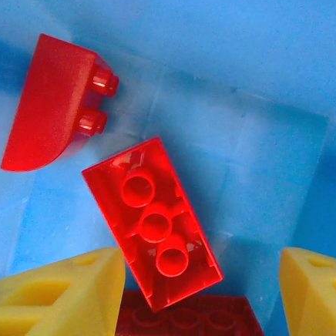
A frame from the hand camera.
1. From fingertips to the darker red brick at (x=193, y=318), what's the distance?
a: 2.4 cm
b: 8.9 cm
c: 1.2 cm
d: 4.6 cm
d
